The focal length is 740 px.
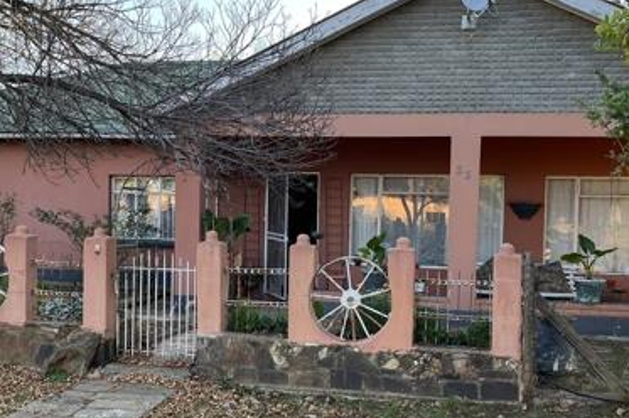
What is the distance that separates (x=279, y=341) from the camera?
7733 millimetres

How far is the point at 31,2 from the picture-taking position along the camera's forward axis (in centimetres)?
831

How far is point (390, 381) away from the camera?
739 cm

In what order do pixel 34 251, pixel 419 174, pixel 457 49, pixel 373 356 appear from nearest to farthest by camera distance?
pixel 373 356, pixel 34 251, pixel 457 49, pixel 419 174

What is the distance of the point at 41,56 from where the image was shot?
7.79m

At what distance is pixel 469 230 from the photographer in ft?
32.9

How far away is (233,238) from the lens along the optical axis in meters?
11.7

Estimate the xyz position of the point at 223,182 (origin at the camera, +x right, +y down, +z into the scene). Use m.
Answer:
(-1.26, -0.36, 10.30)

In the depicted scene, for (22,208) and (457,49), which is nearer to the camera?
(457,49)

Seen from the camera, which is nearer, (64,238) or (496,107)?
(496,107)

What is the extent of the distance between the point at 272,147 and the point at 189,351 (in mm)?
2808

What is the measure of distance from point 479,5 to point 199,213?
496cm

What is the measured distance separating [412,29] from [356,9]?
0.88 m

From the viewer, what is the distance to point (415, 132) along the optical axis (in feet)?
34.1

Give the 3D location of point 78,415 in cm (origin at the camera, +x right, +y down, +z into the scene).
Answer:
(-220, 192, 686)

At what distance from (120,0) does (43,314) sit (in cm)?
399

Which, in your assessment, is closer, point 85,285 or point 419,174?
point 85,285

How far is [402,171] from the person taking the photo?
12771 mm

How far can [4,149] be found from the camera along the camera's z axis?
14669mm

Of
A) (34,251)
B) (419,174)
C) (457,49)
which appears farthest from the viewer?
(419,174)

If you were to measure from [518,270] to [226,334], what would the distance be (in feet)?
10.2

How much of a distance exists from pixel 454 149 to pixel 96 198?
7.47 metres

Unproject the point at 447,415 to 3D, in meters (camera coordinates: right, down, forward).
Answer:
(1.23, 1.91, 6.82)
